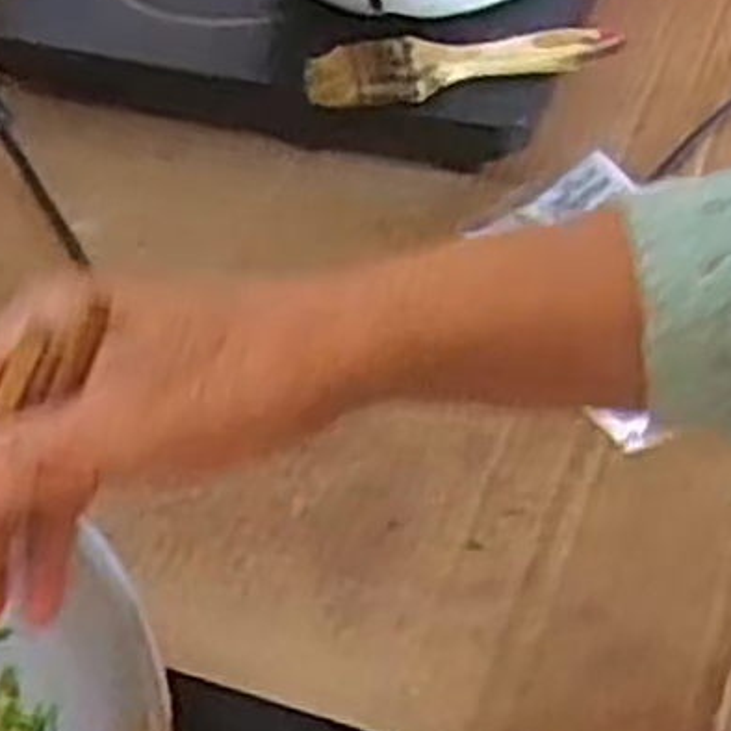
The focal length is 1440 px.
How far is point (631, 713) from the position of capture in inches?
22.13

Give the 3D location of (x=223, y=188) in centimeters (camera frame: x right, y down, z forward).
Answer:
(-8.0, -10.1, 81.7)

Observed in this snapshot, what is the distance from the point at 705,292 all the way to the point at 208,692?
0.252 metres

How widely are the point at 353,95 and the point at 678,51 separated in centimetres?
19.7

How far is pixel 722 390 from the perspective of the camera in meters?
0.415

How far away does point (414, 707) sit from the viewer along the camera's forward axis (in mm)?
582

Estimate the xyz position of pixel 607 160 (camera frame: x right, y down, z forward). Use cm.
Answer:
(12.9, -10.9, 75.6)

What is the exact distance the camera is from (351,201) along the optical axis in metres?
0.793

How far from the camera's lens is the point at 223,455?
37.7 cm

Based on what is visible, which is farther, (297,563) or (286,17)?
(286,17)

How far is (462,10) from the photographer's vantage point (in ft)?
2.608

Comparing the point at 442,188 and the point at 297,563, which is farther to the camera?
the point at 442,188

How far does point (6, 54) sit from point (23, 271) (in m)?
0.175

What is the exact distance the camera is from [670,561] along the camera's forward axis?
0.607 metres

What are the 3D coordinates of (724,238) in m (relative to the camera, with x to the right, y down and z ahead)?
(0.100, -0.035, 0.395)

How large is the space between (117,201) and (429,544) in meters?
0.289

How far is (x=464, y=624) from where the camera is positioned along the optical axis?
0.609 meters

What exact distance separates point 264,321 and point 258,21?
1.644 feet

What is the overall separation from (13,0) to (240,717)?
527 millimetres

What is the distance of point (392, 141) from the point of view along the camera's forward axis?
0.823 meters
